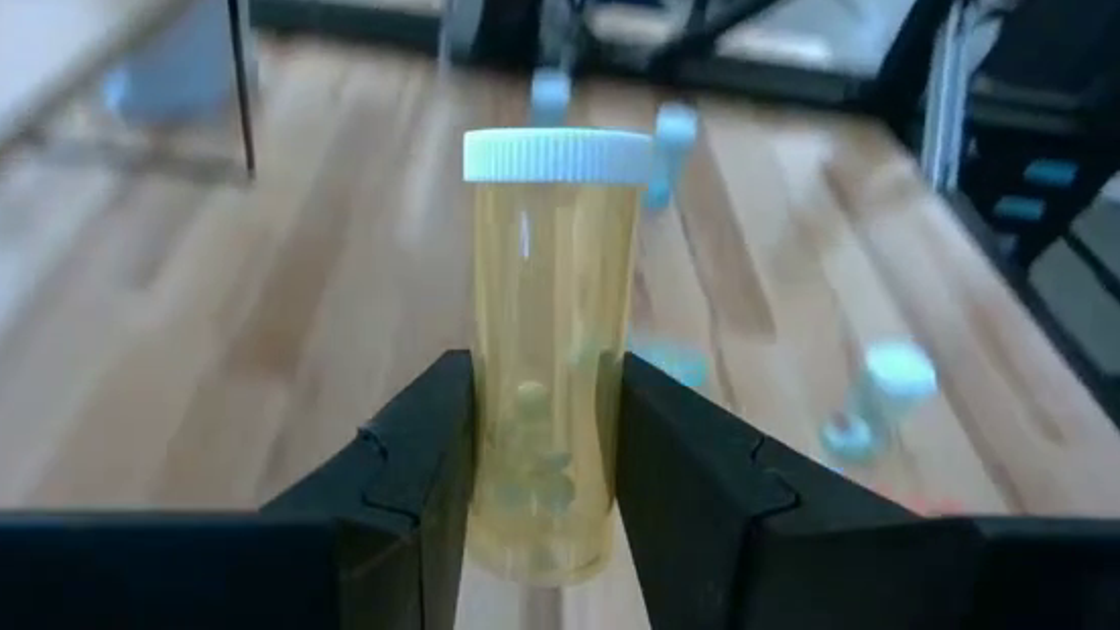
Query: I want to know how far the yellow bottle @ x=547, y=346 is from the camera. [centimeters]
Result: 9.2 cm
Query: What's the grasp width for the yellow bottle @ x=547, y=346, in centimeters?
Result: 2.2 cm
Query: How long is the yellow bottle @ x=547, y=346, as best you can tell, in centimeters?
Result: 6.6 cm
